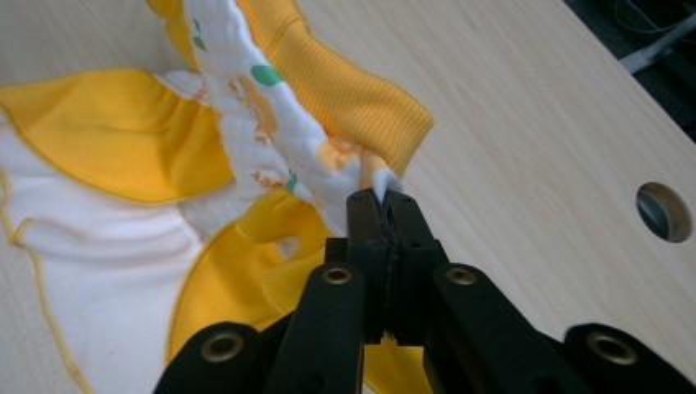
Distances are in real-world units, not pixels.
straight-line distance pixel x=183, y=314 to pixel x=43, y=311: 2.7 inches
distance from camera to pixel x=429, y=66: 11.1 inches
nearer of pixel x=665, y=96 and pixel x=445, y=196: pixel x=445, y=196
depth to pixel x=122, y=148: 8.0 inches
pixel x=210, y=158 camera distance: 8.4 inches
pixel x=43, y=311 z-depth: 7.0 inches
